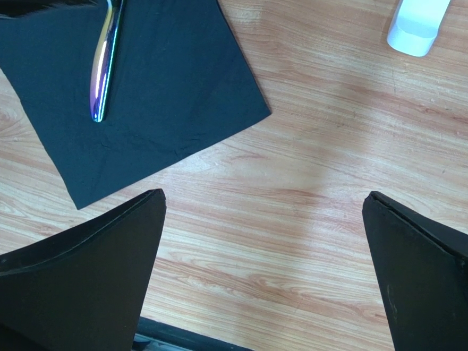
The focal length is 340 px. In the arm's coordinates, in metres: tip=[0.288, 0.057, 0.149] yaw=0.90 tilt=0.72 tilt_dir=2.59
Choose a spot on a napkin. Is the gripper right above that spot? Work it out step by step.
Napkin: pixel (167, 72)
Going straight down, the gripper lands at: (281, 151)
Error right in the picture: about -0.093 m
Error up in the picture: about 0.065 m
Picture right, in the arm's axes = (cos(yaw), sin(yaw)) = (cos(0.90), sin(0.90)) = (0.622, 0.783)
Picture up, in the arm's axes = (-sin(yaw), cos(yaw)) = (-0.783, 0.622)
Move = error right * picture right + error up * picture up = -0.093 * (0.622, 0.783) + 0.065 * (-0.783, 0.622) = (-0.109, -0.032) m
New position = tip + move = (0.288, 0.057) + (-0.109, -0.032) = (0.179, 0.025) m
Length of the move = sqrt((-0.109)^2 + (-0.032)^2) = 0.114 m
Lined up (within 0.02 m)? 0.114 >= 0.02, so no
